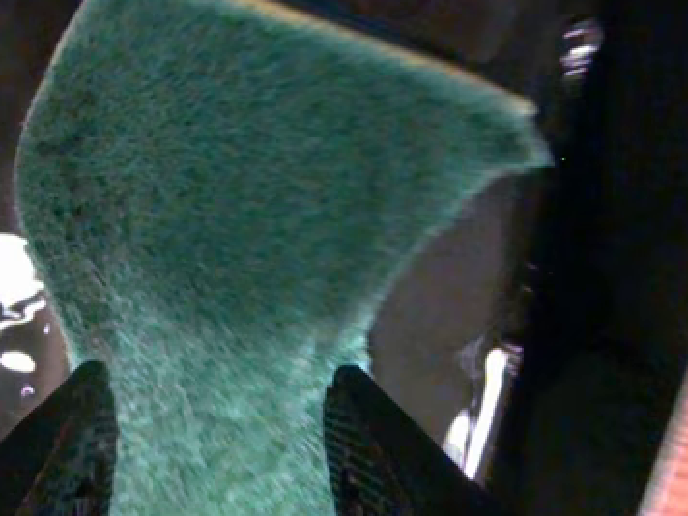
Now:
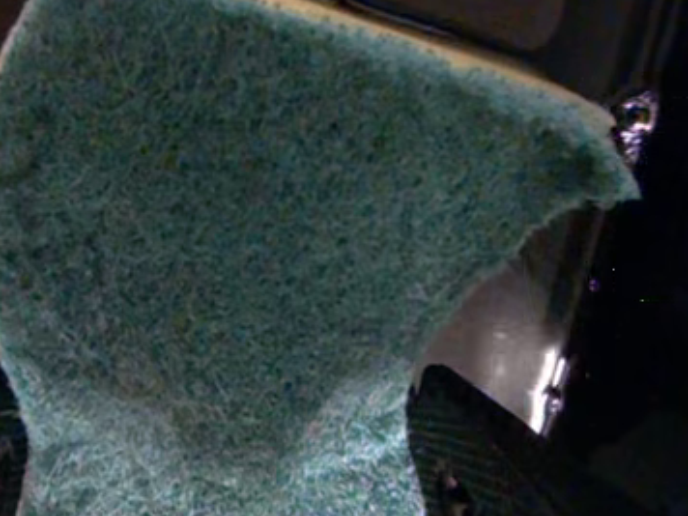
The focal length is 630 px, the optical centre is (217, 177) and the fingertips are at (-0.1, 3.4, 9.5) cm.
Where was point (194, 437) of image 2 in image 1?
[203, 376]
